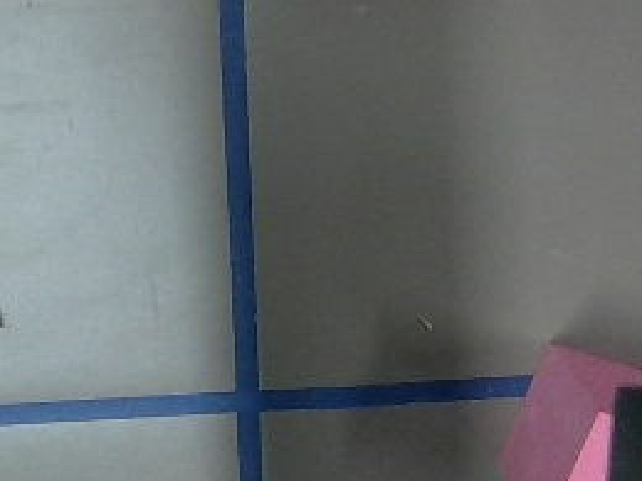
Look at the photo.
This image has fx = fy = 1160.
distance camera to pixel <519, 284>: 49.1 centimetres
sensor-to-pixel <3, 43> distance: 43.2 centimetres
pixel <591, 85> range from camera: 46.6 centimetres
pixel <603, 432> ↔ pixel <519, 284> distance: 7.0 centimetres
